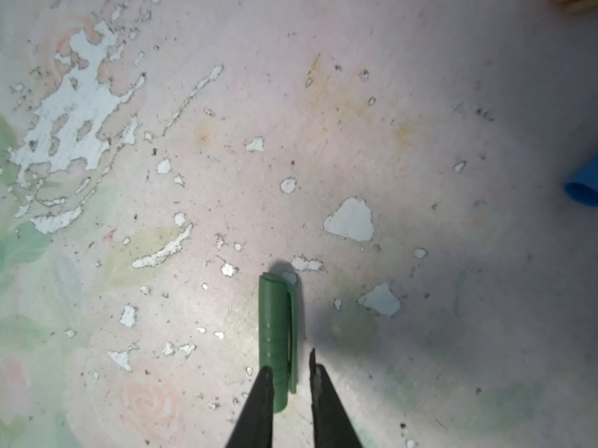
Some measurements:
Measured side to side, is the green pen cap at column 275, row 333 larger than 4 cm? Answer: No
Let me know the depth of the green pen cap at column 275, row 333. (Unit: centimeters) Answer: About 11.6 cm
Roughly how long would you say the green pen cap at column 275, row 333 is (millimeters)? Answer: About 62 mm
